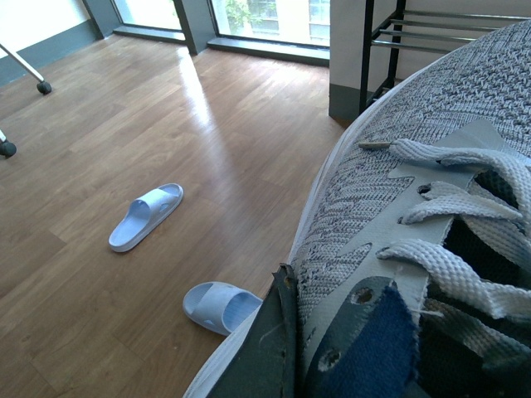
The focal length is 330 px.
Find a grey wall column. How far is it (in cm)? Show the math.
Pixel: (197, 28)
Opposite edges: (182, 28), (213, 20)
Size in the image = sqrt((213 - 182)^2 + (28 - 20)^2) = 32 px
Actual size: about 17.2 cm
Distance = focal length * actual size / size in the image = 330 * 17.2 / 32 = 177.4 cm
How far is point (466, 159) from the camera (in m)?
0.09
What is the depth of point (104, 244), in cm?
84.4
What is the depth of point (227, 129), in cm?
117.1
